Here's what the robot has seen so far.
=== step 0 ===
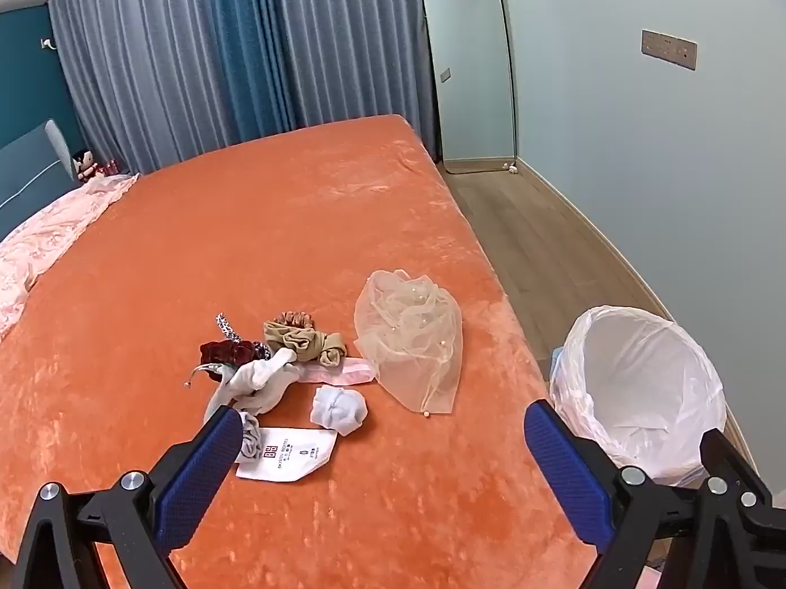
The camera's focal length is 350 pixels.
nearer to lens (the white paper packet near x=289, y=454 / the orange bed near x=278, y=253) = white paper packet
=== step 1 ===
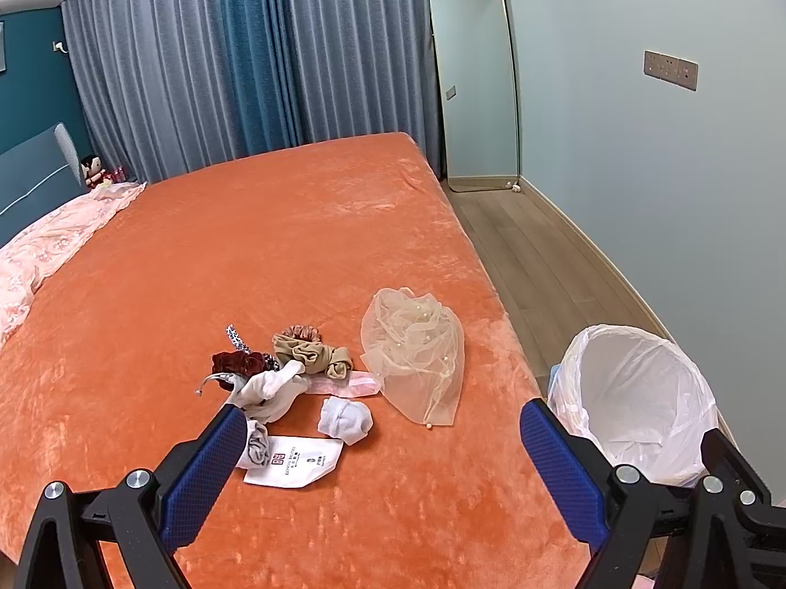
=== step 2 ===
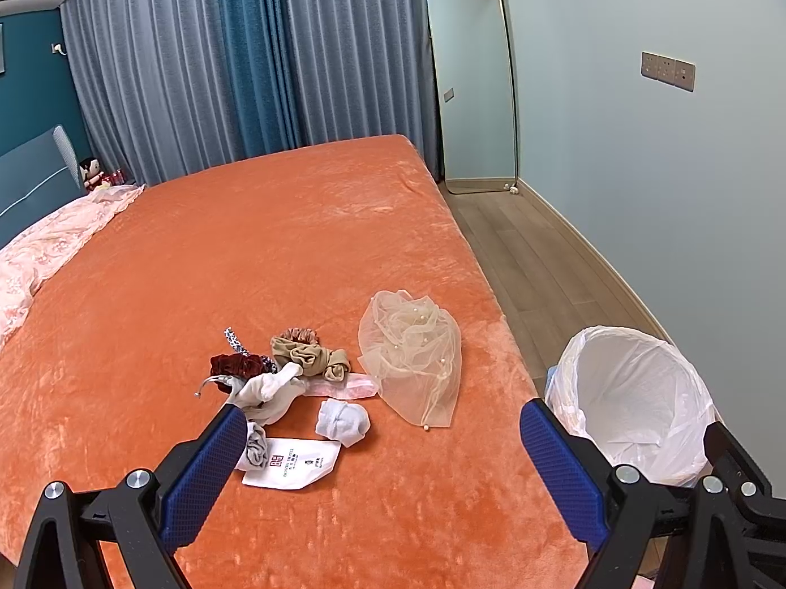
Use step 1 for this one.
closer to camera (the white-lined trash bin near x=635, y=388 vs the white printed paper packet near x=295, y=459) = white printed paper packet
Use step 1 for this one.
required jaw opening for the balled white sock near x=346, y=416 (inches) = 2.3
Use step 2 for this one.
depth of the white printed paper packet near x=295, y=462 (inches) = 14.1
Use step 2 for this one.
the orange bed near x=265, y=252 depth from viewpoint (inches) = 29.9
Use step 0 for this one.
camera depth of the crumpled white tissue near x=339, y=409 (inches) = 13.6
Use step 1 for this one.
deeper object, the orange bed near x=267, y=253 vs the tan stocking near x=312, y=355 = orange bed
